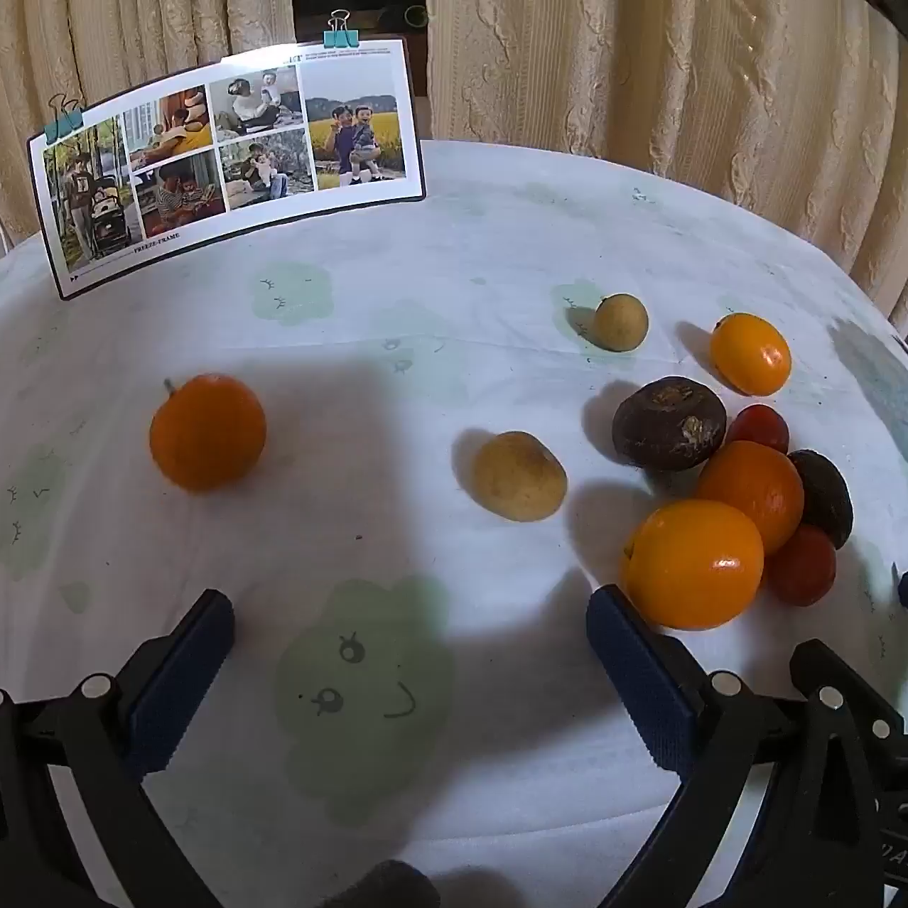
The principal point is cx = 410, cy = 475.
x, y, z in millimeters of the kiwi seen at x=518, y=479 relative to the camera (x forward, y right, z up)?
(120, 30, -3)
